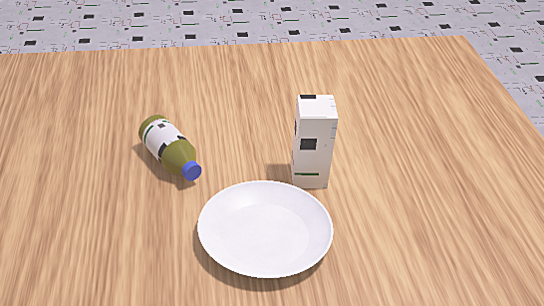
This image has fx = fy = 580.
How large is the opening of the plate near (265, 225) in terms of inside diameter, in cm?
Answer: 19.0
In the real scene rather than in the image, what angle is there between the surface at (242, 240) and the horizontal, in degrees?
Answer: 0
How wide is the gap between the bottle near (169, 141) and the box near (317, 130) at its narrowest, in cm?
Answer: 14.6
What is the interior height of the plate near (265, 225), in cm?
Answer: 1.9
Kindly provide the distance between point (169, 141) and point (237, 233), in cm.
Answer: 19.6
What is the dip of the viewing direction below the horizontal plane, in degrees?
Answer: 39
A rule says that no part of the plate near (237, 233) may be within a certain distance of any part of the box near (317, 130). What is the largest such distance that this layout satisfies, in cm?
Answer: 2.0
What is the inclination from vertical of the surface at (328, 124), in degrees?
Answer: 0
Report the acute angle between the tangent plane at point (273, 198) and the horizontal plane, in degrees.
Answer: 27
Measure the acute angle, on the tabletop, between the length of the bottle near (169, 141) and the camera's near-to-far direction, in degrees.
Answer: 38
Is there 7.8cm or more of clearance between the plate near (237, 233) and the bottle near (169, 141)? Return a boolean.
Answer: false
